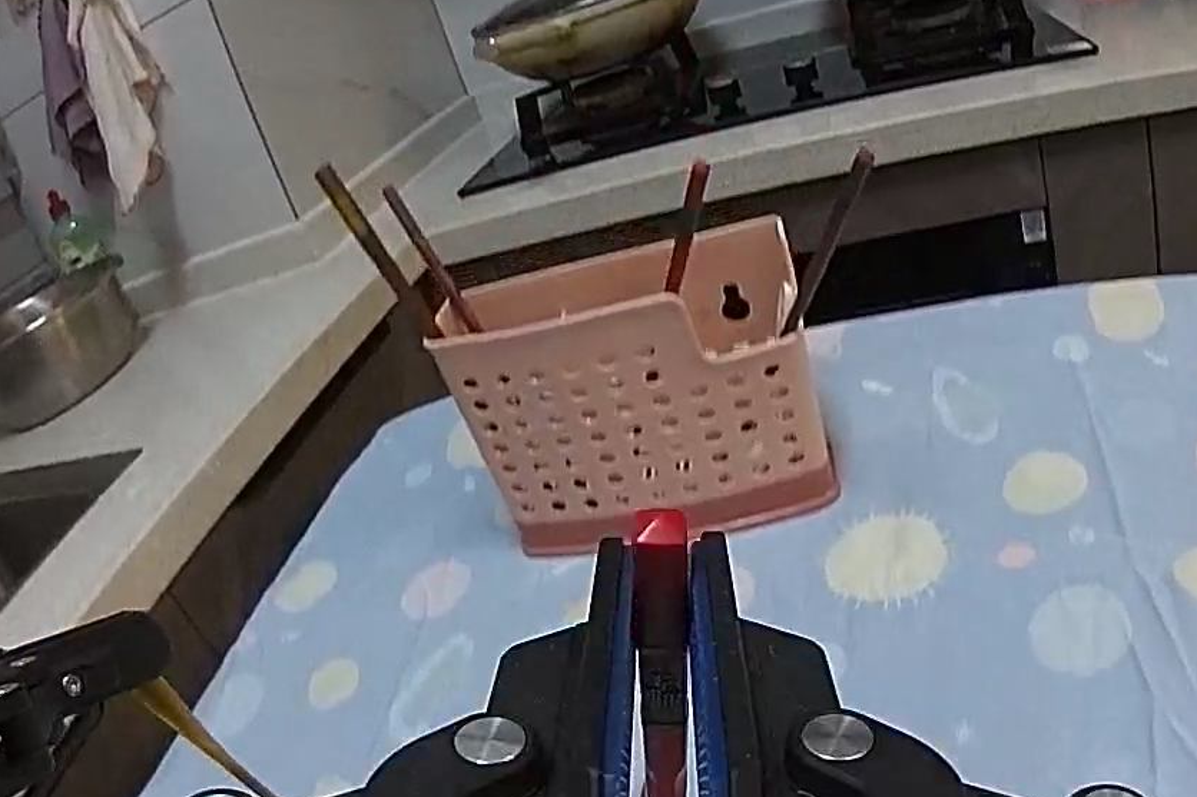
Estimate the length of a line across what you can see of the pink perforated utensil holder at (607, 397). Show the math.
True span ≈ 18.1 cm
Opposite edges: (473, 437), (809, 359)
Apparent span = √((809 − 473)² + (437 − 359)²) = 345 px
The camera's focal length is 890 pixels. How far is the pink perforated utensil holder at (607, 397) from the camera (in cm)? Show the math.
Distance = focal length × true span / apparent span = 890 × 18.1 / 345 = 46.7 cm
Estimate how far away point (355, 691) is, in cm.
43.3
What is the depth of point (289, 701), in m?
0.435
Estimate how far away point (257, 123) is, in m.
0.929
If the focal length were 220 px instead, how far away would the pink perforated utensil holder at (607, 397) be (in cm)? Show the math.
Distance = focal length × true span / apparent span = 220 × 18.1 / 345 = 11.5 cm
